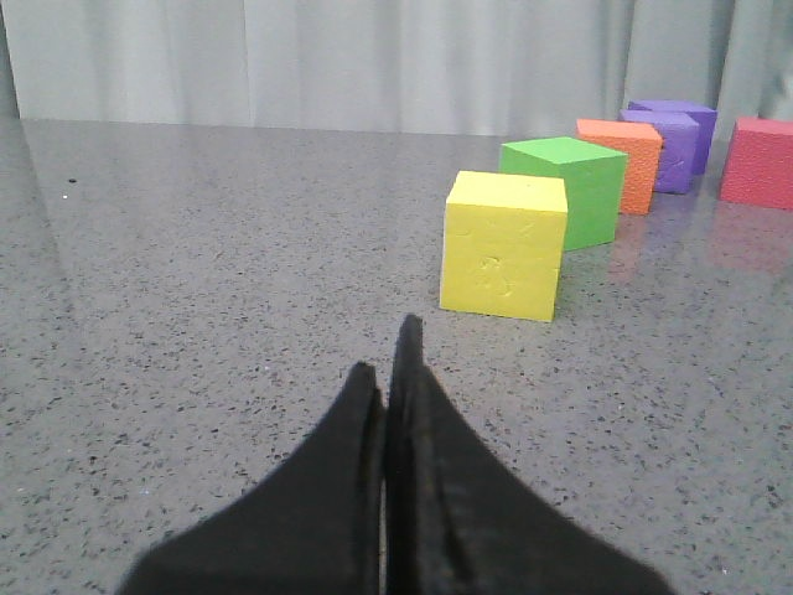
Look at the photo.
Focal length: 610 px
<question>Need to know the nearer one: the block @ 504,223 or the dented orange cube. Reply in plain English.</question>
<answer>It's the block.</answer>
<question>Measured side to side, is the block @ 504,223 larger than 4 centimeters?</question>
<answer>yep</answer>
<question>Taking depth into account, what's the distance between the block @ 504,223 and the dented orange cube @ 637,139? Reply in plain English.</question>
<answer>Just about 21.3 centimeters.</answer>
